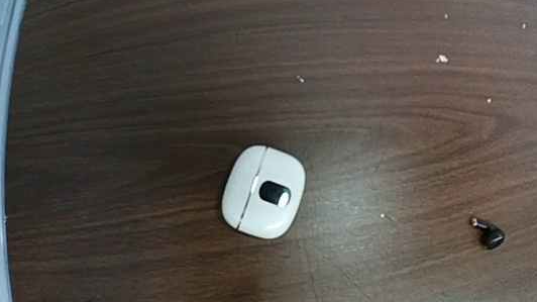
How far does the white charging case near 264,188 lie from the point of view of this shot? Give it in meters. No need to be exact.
0.19 m
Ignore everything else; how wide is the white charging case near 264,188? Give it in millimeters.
44 mm
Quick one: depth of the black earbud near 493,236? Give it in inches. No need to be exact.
8 in
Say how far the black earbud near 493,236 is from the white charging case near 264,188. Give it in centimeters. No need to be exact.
18 cm
